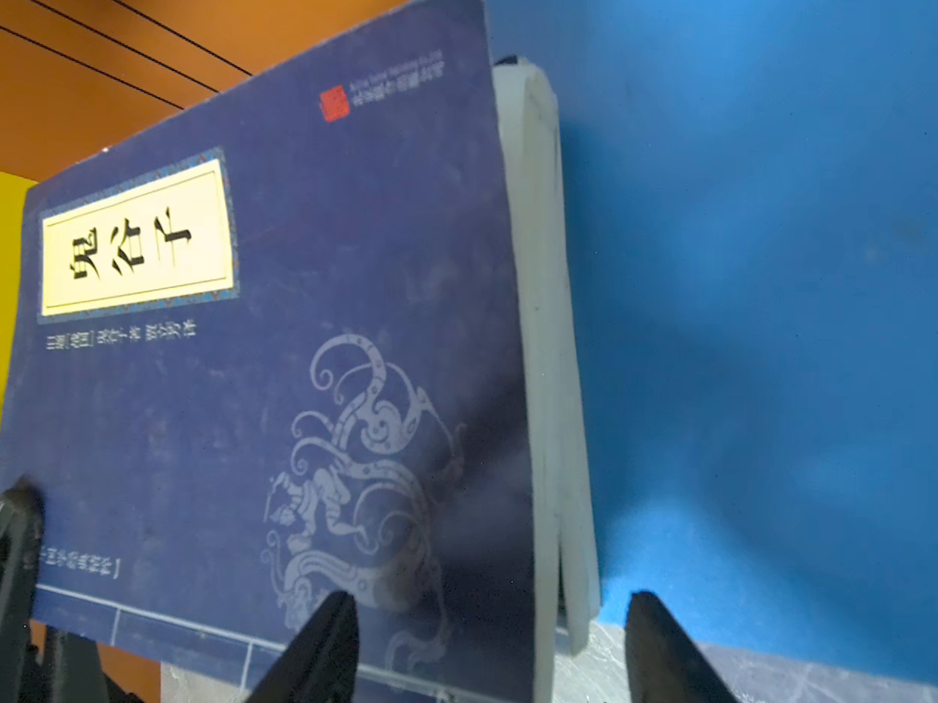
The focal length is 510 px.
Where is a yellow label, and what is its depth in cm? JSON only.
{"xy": [140, 245], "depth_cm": 14.7}
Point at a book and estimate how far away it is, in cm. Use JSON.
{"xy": [291, 406], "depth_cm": 11.7}
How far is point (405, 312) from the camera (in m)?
0.11
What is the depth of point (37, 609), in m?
0.15
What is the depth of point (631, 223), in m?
0.13
